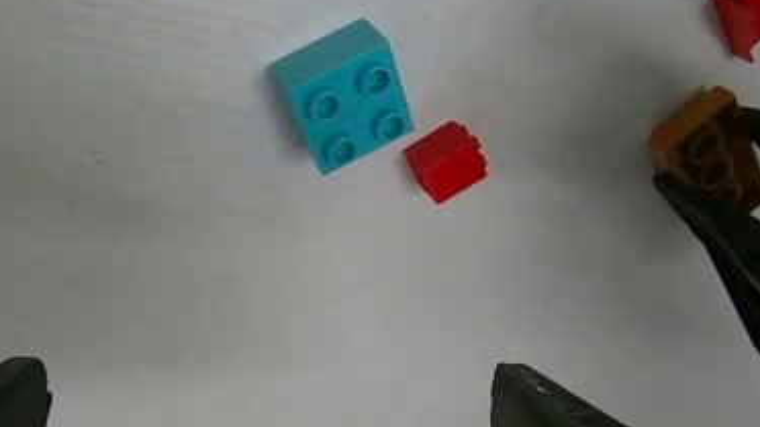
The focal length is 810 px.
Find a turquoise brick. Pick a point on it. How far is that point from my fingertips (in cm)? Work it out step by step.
Where the fingertips would meet: pixel (264, 380), depth ≈ 14.9 cm
Turquoise brick: pixel (342, 88), depth ≈ 22.6 cm
Forward = object depth − fingertip depth = 22.6 − 14.9 = 7.7 cm
Right of the fingertips ≈ 1.9 cm
Down from the fingertips ≈ -7.3 cm
Distance = √(forward² + right² + down²) = √(7.7² + 1.9² + (-7.3)²) = 10.8 cm
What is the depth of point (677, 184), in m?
0.291
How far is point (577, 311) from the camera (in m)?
0.347
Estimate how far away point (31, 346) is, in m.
0.270
